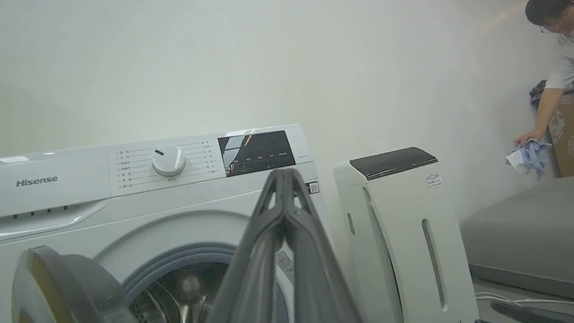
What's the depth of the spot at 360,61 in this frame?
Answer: 53.0 inches from the camera.
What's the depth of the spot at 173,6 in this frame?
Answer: 42.0 inches from the camera.
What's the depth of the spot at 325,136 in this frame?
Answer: 47.4 inches from the camera.
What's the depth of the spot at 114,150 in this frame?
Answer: 16.9 inches from the camera.
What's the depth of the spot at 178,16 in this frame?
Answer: 42.0 inches from the camera.
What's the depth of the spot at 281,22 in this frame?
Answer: 48.6 inches from the camera.
